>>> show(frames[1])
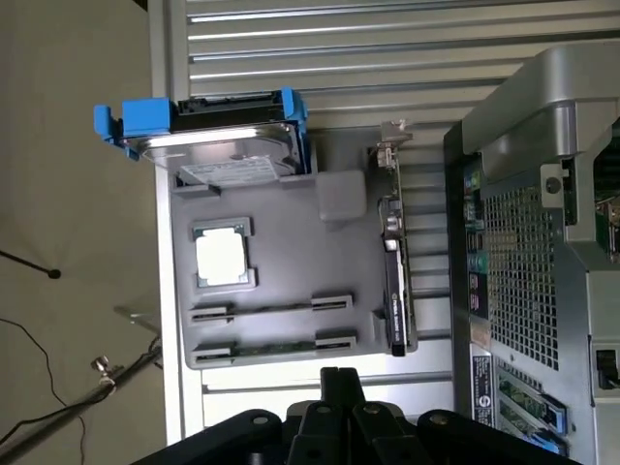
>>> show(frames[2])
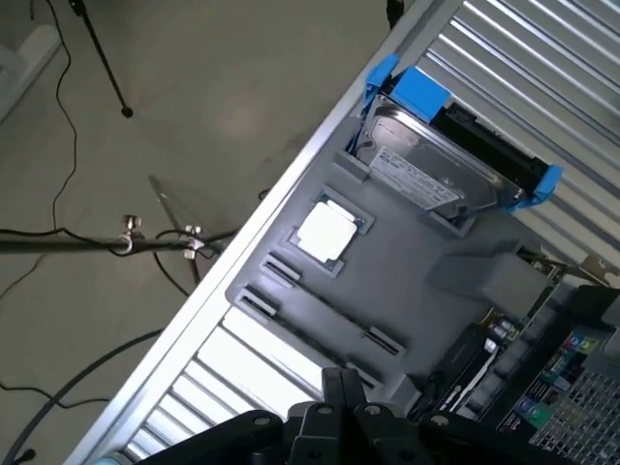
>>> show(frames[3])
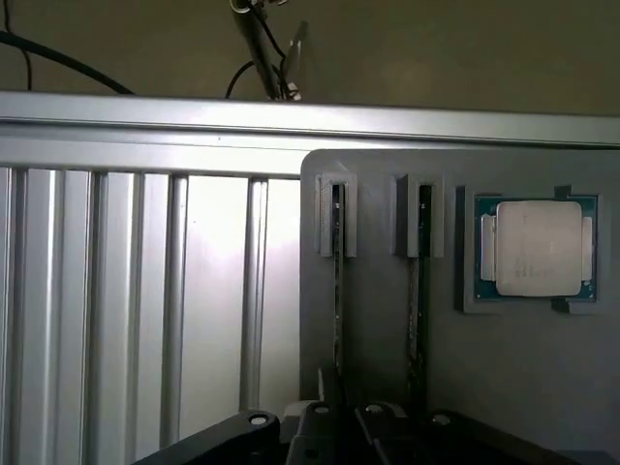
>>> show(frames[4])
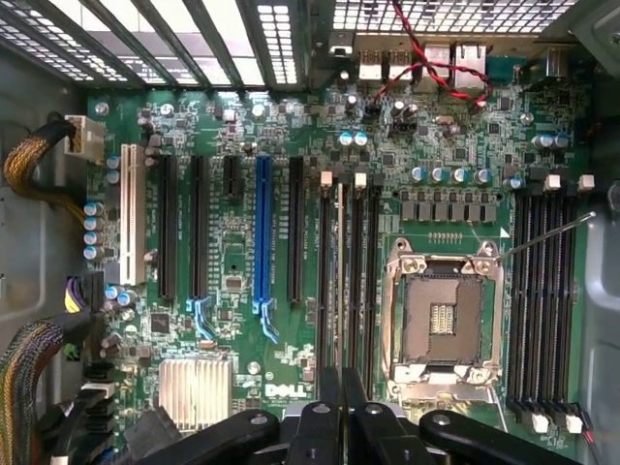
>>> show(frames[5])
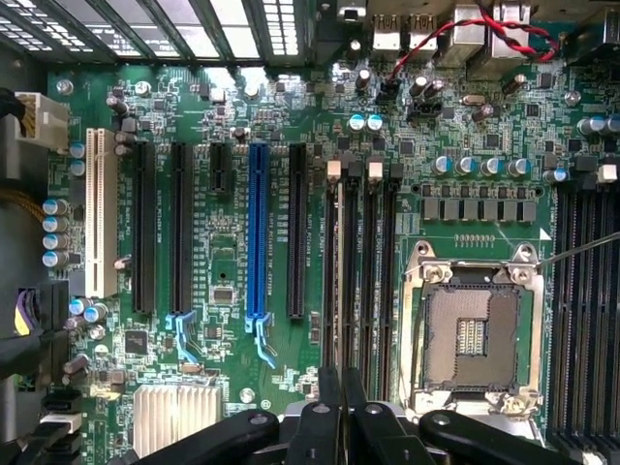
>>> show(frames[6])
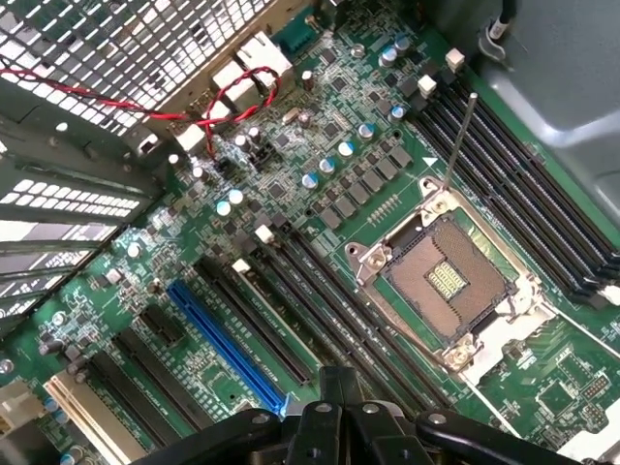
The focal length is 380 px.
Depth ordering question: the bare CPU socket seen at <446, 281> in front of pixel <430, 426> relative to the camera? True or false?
False

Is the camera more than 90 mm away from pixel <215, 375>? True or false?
True

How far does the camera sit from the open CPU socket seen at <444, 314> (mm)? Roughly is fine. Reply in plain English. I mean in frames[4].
The camera is 245 mm from the open CPU socket seen at <444, 314>.

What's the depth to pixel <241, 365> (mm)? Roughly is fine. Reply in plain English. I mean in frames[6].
Approximately 207 mm.

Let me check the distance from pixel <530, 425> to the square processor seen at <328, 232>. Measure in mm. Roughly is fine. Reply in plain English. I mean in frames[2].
Somewhere around 224 mm.

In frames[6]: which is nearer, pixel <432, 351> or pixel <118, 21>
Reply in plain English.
The closer one is pixel <118, 21>.

